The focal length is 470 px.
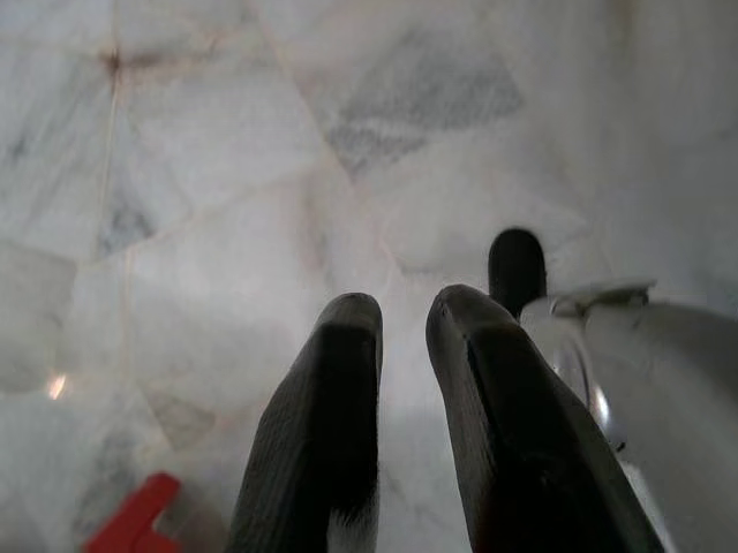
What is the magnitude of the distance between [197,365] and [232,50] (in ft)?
1.589

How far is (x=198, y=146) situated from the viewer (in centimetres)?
70.8

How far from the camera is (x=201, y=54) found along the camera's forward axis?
2.282 ft

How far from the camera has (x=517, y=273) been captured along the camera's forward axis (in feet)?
2.063

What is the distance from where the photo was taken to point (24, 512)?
0.857 metres

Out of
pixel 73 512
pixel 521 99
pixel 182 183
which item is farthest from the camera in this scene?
pixel 73 512

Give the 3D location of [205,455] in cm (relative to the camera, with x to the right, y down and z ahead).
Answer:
(-26.7, 29.4, 75.4)

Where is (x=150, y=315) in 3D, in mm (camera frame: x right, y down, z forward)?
(-354, 66, 749)

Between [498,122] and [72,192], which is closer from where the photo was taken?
[498,122]

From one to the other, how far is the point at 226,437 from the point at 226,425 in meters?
0.019

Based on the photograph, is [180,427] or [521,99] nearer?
[521,99]

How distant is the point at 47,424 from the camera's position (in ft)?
2.691

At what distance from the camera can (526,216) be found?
63.6cm

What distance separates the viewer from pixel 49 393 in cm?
81.1

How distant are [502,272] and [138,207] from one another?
563mm

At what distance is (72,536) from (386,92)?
3.082 feet

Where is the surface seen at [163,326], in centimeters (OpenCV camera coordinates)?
(-33.2, 8.4, 74.7)

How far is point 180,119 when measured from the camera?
71.0cm

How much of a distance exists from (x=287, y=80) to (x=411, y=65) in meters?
0.179

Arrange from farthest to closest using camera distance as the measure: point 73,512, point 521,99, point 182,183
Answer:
point 73,512, point 182,183, point 521,99

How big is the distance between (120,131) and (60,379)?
43.6cm

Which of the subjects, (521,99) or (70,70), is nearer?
(521,99)

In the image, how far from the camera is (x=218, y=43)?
2.261 feet
